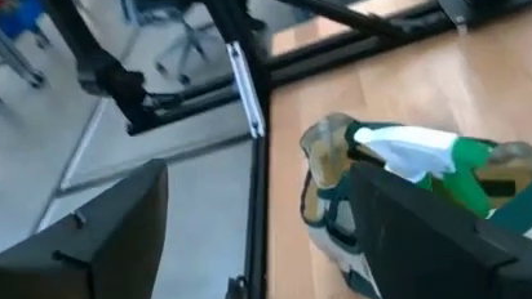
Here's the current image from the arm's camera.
(1) In which direction and by how much should the end effector translate sideways to align with the bag at x=500, y=179, in cm? Answer in a sentence.
Solution: The TCP must translate sideways to align with the bag at x=500, y=179, by 15.7 centimeters right.
(2) Where is the bag at x=500, y=179 vertically relative to where my hand is pointing, in the wrist camera image, in cm? Answer in a sentence.
Solution: To line the gripper up with the bag at x=500, y=179 in its own frame, it must move 7.4 centimeters down.
(3) Does the TCP fall short of the bag at x=500, y=179 after 25 centimeters along its heading?
Solution: No
